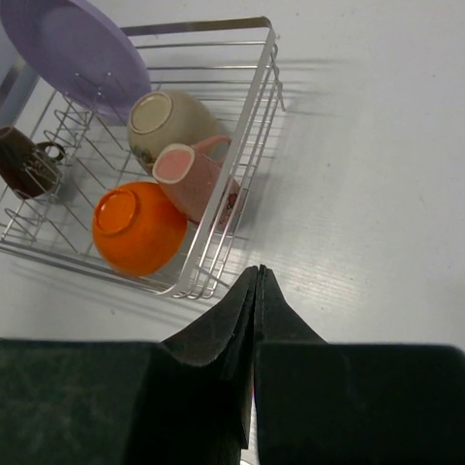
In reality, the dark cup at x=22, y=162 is 83 mm wide.
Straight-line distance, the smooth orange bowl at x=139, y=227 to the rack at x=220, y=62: 299 mm.
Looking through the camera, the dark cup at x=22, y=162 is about 501 mm away.
